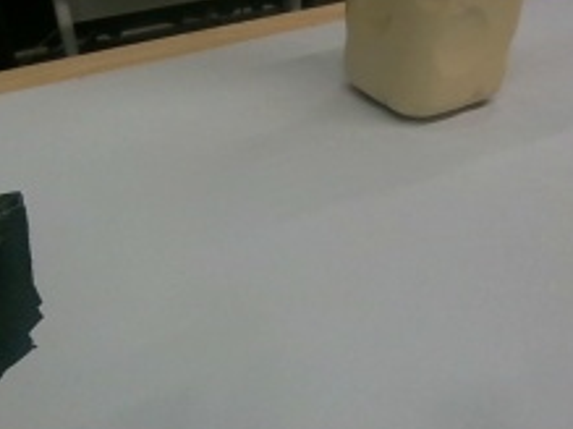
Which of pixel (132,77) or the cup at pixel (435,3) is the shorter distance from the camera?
the cup at pixel (435,3)
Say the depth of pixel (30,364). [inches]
approx. 8.0 in
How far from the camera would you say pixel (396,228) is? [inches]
approx. 10.5 in
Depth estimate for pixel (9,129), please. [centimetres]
approx. 34.5 cm
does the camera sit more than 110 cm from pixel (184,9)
yes
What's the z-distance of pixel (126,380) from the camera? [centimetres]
approx. 19.9 cm
